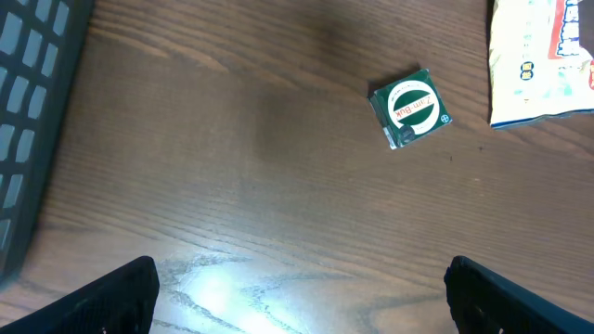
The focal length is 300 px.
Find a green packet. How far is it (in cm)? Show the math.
Location: (409, 108)
Opposite edges: (381, 122), (438, 94)
Size in pixels = sqrt((438 - 381)**2 + (122 - 94)**2) = 64 px
Actual size ~ 6.5 cm
Distance from the camera = focal length * actual size / size in pixels = 300 * 6.5 / 64 = 30.5 cm
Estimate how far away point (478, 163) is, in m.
0.336
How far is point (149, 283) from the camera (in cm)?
9.3
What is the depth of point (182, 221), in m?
0.297
